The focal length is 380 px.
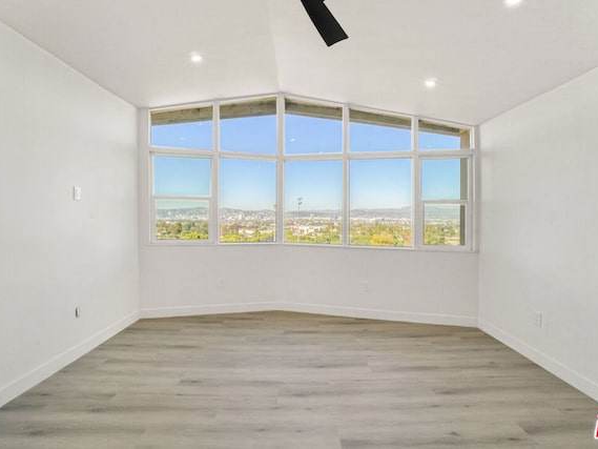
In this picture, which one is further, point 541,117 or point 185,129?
point 185,129

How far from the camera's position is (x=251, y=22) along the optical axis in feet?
9.91

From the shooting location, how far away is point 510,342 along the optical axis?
366cm

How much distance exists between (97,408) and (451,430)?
228 centimetres

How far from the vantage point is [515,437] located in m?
2.15

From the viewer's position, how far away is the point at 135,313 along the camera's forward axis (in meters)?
4.57

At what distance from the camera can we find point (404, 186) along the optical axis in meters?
4.69

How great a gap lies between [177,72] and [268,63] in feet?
3.00

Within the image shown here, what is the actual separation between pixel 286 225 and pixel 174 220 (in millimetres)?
1455

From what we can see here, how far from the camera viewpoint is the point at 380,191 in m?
4.81

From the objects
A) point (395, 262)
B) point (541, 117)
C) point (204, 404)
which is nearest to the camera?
point (204, 404)

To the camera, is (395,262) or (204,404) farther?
(395,262)

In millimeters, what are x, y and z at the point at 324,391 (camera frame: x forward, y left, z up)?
(2744, -186, -1224)

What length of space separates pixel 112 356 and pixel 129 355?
0.14 meters

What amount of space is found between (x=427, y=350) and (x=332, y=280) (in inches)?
63.5

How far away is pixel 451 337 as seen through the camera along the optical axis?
13.0 ft

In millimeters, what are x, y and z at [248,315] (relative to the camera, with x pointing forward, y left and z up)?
(4804, 640, -1166)

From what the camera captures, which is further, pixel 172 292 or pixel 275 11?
pixel 172 292

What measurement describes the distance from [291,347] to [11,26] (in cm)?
336

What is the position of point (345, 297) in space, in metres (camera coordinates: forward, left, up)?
(4.83, -0.60, -0.94)

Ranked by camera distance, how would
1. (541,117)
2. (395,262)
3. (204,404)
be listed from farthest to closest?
(395,262) → (541,117) → (204,404)

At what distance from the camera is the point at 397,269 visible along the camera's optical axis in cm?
459

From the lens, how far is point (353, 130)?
4.91 meters
